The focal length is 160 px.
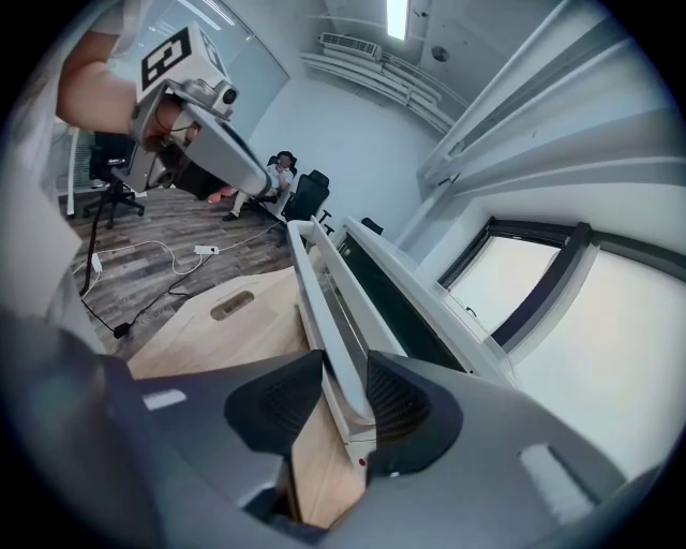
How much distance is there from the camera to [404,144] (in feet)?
6.395

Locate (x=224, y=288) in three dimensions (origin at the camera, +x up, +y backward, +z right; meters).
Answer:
(-0.039, -0.317, -0.277)

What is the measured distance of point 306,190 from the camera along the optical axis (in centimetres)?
217.9

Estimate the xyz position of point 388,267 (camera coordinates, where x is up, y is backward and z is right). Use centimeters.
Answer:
(0.6, -22.4, 6.0)

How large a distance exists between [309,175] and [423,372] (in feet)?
8.571

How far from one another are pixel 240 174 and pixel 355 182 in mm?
2482

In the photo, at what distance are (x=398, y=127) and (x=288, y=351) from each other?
2.949 m

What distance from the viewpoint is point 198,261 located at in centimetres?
107.3

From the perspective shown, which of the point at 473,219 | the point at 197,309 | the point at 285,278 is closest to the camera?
the point at 197,309

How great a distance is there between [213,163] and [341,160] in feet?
8.598

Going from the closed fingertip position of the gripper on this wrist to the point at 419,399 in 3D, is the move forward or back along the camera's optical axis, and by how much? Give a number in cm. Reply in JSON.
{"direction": "back", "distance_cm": 5.5}

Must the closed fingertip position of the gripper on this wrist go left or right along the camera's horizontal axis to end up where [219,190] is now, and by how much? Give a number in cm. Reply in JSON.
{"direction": "left", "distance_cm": 12.7}

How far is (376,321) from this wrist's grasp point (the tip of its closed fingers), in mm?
40

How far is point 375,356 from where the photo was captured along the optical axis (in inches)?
3.51

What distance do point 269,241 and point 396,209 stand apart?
186.0cm

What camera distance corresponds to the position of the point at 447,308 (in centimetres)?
15.8

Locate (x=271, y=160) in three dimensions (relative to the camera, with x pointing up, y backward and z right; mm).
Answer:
(1791, -2159, -1189)

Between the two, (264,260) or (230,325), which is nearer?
(230,325)

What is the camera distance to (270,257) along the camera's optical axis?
5.905ft

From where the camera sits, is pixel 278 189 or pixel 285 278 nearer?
pixel 285 278

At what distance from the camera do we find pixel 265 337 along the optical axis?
296 mm

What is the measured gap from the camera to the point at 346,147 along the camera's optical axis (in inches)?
82.38

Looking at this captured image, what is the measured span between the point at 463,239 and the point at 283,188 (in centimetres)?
246.0

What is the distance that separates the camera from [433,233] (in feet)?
5.334

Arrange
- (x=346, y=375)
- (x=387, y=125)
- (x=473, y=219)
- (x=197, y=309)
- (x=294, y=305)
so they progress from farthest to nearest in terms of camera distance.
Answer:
(x=387, y=125)
(x=473, y=219)
(x=294, y=305)
(x=197, y=309)
(x=346, y=375)

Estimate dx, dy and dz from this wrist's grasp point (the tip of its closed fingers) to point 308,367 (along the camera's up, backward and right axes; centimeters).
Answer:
(0.0, 2.5, -1.4)

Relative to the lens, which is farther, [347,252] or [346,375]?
[347,252]
